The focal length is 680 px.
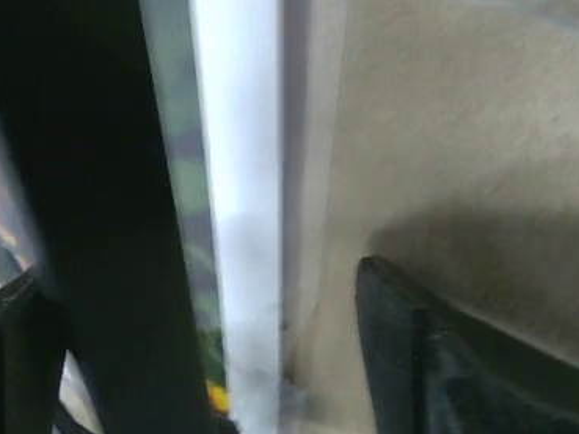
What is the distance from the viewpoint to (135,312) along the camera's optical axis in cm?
12.3

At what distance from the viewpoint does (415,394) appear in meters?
0.107

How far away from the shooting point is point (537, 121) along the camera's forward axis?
0.353 ft

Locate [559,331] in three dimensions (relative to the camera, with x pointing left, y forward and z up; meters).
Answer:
(-0.048, 0.129, -0.021)

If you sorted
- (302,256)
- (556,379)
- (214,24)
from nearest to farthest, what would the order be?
(556,379)
(214,24)
(302,256)

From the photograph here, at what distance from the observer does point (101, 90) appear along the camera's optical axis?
0.094 meters

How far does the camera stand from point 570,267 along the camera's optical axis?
119 mm

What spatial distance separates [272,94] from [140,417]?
0.074m

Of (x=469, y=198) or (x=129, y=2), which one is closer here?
(x=129, y=2)

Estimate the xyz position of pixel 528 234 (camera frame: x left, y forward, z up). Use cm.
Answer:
(-4.0, 12.1, -0.3)

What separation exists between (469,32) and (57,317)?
0.086 m

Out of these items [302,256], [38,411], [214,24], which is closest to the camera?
[38,411]

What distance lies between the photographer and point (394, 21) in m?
0.114

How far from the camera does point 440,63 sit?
113 millimetres

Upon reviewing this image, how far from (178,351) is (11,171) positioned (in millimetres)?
57

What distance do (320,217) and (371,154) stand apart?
1.08 inches

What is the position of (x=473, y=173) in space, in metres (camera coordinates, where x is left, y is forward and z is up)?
(-0.031, 0.121, 0.008)

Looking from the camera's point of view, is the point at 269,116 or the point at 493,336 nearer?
the point at 493,336

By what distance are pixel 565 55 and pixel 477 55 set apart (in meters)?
0.013

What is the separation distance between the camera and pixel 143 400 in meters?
0.140

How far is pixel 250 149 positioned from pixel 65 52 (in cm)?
7.7

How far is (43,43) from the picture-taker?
86 mm

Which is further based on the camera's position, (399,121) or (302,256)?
(302,256)
